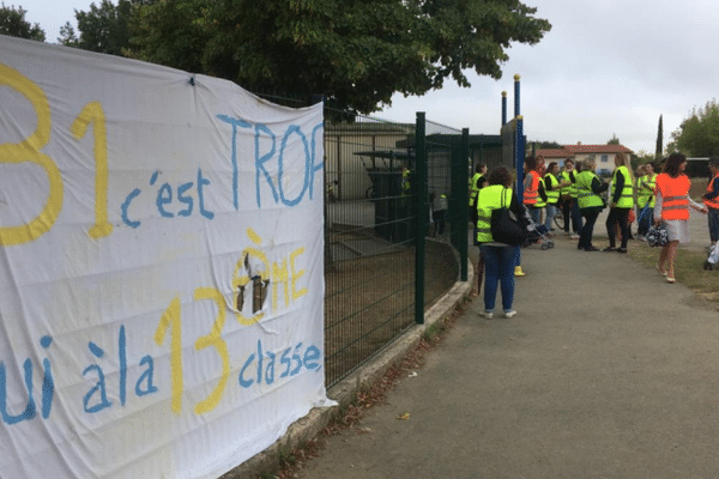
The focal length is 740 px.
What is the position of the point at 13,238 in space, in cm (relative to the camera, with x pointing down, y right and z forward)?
(0, -118, 253)

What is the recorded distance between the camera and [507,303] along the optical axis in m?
8.46

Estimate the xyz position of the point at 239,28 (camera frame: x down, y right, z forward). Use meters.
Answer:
(-3.78, -2.15, 13.19)

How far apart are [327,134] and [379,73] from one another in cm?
912

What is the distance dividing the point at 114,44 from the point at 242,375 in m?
38.0

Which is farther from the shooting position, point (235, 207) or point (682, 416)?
point (682, 416)

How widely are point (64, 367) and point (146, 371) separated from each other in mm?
510

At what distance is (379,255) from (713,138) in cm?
7360

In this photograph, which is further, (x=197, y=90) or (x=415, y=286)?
(x=415, y=286)

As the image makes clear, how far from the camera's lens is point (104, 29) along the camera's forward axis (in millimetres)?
40906

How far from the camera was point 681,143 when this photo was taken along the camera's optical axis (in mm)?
78438

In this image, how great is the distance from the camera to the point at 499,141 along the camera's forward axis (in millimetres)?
20469

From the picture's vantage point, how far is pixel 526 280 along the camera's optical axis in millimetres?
11078

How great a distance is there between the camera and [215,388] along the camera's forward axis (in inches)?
148

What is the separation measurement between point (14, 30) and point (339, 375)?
43.5 metres

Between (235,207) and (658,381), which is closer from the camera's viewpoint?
(235,207)

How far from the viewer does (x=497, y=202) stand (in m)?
8.23

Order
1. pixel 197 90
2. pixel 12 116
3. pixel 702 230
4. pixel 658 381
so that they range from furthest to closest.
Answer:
pixel 702 230
pixel 658 381
pixel 197 90
pixel 12 116

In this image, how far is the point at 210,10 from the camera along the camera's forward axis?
1402 cm

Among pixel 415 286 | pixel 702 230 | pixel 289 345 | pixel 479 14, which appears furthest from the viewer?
pixel 702 230

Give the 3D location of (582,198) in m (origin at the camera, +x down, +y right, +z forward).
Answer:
(-0.82, 4.41, 14.57)

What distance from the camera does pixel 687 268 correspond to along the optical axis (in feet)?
39.0

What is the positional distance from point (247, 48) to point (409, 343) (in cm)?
832
